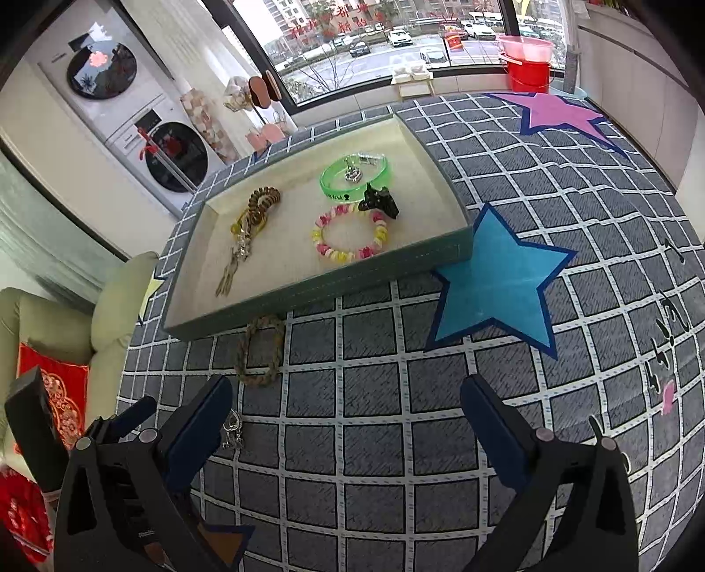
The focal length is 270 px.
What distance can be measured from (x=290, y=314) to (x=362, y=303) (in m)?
0.06

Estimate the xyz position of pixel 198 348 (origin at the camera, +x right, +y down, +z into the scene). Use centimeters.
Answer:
(-14.9, 4.8, 24.2)

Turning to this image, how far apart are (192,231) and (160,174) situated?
1.31 metres

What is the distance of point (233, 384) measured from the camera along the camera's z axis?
0.674 ft

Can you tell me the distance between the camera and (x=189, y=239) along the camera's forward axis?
0.981ft

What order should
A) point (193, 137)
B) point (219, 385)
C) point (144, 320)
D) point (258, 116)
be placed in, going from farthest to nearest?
point (258, 116) → point (193, 137) → point (144, 320) → point (219, 385)

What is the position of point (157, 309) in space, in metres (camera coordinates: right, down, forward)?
(-0.261, 0.013, 0.312)

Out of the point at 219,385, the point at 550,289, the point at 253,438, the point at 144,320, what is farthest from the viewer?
the point at 144,320

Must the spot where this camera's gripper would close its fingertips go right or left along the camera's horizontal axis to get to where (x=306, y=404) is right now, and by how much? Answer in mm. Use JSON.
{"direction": "left", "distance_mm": 27}

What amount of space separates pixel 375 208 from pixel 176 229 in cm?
37.7

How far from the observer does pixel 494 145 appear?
0.23 meters

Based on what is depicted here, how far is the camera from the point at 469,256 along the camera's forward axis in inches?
6.93

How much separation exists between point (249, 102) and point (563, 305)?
190.0 centimetres

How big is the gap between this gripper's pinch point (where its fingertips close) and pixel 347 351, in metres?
0.05

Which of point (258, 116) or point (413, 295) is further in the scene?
point (258, 116)

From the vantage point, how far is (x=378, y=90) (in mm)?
1443

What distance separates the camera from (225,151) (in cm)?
158.3

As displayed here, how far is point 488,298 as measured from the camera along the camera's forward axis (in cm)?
16.2

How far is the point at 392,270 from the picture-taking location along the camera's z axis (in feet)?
0.60

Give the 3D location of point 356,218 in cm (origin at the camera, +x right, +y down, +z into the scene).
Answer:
(1.0, -7.3, 23.4)

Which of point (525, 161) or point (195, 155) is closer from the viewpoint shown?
point (525, 161)

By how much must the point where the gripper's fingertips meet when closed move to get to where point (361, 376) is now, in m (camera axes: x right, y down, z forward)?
(0.009, 0.013, 0.042)

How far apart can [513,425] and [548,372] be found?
0.09 meters

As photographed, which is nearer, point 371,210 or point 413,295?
point 413,295

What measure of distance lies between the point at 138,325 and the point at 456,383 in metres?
0.42

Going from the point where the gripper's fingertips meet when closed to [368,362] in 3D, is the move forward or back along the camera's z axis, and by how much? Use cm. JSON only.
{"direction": "forward", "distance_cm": 4.4}

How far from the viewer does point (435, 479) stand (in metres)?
0.12
